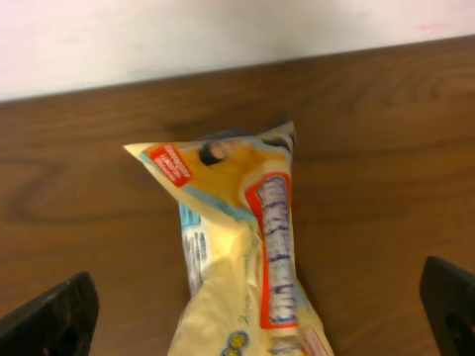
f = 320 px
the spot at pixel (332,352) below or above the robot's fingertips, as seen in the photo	below
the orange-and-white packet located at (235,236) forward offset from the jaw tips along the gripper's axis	9.4 centimeters
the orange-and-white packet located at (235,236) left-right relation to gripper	left
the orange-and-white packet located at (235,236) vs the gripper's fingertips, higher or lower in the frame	higher
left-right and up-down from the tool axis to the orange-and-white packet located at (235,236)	left by 1.0 centimeters and down by 4.6 centimeters
